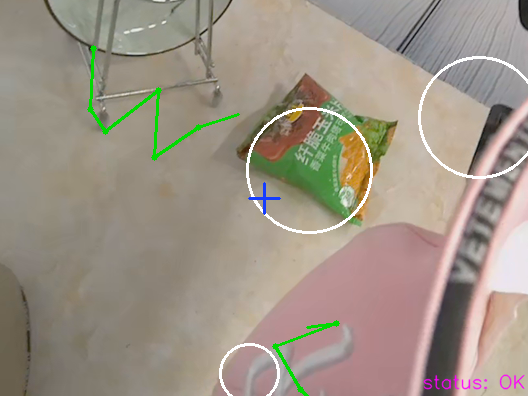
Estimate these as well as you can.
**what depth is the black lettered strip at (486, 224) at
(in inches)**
2.9 inches

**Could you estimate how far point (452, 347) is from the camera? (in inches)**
2.8 inches

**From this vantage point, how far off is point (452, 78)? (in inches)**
29.5 inches

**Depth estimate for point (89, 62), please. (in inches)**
23.4 inches

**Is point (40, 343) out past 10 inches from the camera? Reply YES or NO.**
YES

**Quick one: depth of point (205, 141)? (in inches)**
22.8 inches

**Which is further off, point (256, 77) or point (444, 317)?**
point (256, 77)

